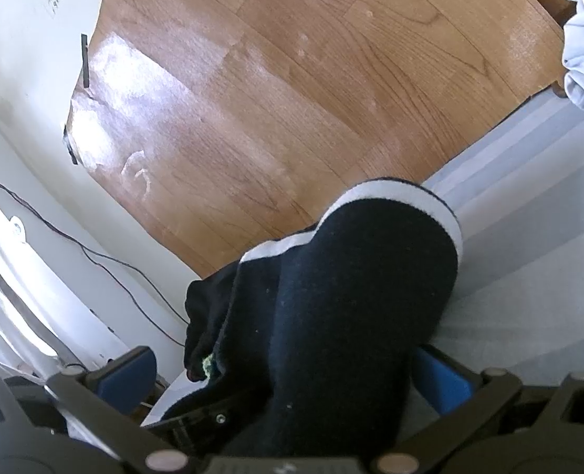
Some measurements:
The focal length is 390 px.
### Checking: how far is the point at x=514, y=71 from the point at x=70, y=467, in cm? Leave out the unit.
48.5

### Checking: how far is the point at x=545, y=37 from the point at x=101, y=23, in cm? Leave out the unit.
70.8

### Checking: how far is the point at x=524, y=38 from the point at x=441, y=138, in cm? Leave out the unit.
17.2

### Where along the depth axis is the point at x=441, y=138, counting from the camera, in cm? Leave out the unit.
46.0

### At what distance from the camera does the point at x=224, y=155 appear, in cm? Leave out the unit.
64.8

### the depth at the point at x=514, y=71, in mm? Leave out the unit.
363

